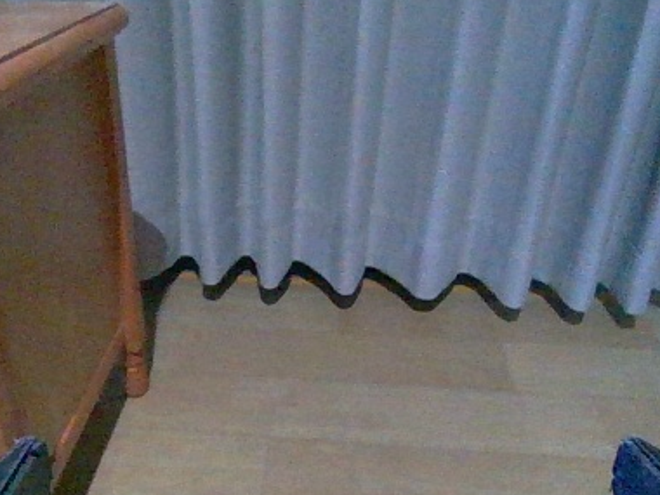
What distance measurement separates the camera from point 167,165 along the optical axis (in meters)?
1.033

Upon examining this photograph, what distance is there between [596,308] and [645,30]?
0.468 m

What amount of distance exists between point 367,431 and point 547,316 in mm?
428

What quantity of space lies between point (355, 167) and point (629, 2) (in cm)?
40.0

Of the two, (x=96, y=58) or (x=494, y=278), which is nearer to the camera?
(x=96, y=58)

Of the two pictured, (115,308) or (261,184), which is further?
(261,184)

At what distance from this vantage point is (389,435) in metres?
0.886

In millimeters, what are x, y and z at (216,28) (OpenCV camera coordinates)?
(-149, -283, 916)

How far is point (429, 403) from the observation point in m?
0.946

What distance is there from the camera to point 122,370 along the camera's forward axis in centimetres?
94.7

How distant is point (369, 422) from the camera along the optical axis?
35.61 inches

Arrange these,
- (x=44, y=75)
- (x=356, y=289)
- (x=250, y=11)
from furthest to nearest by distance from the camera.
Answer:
(x=356, y=289)
(x=250, y=11)
(x=44, y=75)

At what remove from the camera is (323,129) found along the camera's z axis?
100.0 centimetres

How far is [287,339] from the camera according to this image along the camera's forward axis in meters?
1.070

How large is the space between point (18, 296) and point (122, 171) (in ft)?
1.039

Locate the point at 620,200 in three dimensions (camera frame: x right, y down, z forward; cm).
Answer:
(42.7, -6.7, 106.4)

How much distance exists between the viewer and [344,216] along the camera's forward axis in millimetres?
1046

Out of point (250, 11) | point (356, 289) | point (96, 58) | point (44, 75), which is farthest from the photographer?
point (356, 289)

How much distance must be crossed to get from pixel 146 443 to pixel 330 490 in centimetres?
24.0

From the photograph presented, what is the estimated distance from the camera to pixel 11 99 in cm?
46.2

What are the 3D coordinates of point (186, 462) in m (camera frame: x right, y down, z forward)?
(-0.175, 0.263, 0.815)

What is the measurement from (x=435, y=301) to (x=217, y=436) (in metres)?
0.483

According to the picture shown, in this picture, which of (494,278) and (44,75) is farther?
(494,278)
